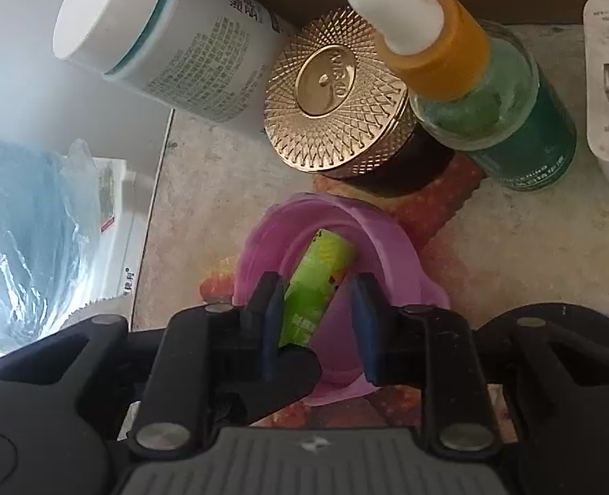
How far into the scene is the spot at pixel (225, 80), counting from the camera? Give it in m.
Somewhere near 0.175 m.
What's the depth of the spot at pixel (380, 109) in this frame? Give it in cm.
Estimated at 14.5 cm.
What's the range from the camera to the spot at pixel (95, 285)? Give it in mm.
Around 546 mm.
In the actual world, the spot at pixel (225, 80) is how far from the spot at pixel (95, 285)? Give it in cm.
About 43.7 cm, straight-line.
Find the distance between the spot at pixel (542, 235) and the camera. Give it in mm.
Close to 152 mm.
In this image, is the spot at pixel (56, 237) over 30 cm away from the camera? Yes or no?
yes
